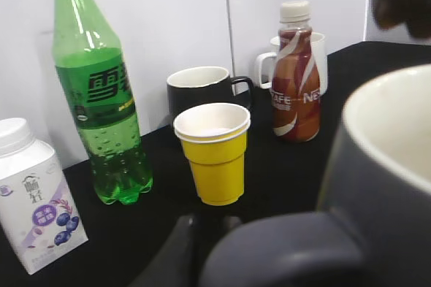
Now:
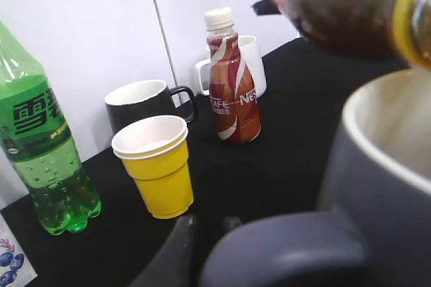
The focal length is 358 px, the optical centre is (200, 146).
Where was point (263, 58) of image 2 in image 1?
[328, 56]
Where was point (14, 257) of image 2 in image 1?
[71, 219]
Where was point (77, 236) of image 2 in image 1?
[126, 208]
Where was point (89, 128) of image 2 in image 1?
[146, 106]
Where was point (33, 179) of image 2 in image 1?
[97, 147]
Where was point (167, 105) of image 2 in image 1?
[227, 93]
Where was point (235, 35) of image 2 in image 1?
[309, 30]
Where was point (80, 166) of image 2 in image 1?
[140, 142]
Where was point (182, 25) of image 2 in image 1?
[250, 15]
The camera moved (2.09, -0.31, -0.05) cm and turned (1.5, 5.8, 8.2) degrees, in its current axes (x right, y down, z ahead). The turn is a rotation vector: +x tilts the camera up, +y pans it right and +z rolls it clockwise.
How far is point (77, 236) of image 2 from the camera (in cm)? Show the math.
Same point in image 1: (126, 208)
Lens distortion: small
Corrected for the turn = (126, 208) rotated by (-1.5, -5.8, -8.2) degrees = (98, 232)
Shift in x = 98 − 77 = 21 px
Pixels from centre = 98 − 200 = -102 px
Depth = (focal length × move right − pixels from centre × move ahead) ÷ shift = (358 × 2.09 − (-102) × (-0.05)) ÷ 21 = (748.22 − 5.1) ÷ 21 = 743.12 ÷ 21 = 35.4 cm
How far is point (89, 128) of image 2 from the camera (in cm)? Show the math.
Same point in image 1: (146, 106)
Lens distortion: small
Corrected for the turn = (146, 106) rotated by (-1.5, -5.8, -8.2) degrees = (104, 126)
Shift in x = 104 − 89 = 15 px
Pixels from centre = 104 − 200 = -96 px
Depth = (focal length × move right − pixels from centre × move ahead) ÷ shift = (358 × 2.09 − (-96) × (-0.05)) ÷ 15 = (748.22 − 4.8) ÷ 15 = 743.42 ÷ 15 = 49.6 cm
